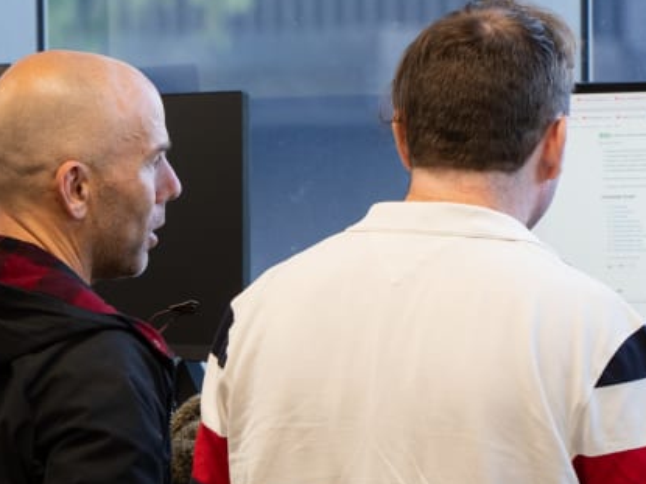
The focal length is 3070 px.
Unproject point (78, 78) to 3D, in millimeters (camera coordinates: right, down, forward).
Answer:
(-295, -197, 3696)

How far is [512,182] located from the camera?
302 centimetres

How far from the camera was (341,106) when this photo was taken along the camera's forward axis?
607 centimetres

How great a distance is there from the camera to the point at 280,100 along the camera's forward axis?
20.2 feet

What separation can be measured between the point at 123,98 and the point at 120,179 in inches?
4.0

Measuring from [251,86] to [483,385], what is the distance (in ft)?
11.7

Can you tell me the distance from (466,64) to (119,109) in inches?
32.4

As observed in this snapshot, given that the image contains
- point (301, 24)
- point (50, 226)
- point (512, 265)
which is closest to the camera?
point (512, 265)

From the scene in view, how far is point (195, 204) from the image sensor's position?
524cm

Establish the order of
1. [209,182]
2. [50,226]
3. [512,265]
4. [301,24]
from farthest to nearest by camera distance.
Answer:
[301,24] > [209,182] > [50,226] > [512,265]

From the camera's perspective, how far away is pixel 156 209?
3.95 m

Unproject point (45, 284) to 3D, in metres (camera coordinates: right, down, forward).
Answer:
(-0.31, 0.05, 3.37)

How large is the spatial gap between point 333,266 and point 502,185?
7.5 inches

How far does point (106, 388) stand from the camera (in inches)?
126

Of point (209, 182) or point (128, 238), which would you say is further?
point (209, 182)

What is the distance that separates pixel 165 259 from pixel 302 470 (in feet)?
7.83

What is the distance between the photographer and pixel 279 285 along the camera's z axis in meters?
3.01

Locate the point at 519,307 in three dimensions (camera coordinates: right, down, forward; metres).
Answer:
(0.17, 0.06, 2.73)

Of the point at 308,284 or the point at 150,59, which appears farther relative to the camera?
the point at 150,59

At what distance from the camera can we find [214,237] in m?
5.22

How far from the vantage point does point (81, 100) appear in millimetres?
3686

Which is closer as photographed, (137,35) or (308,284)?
(308,284)

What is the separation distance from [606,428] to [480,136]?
1.31 ft
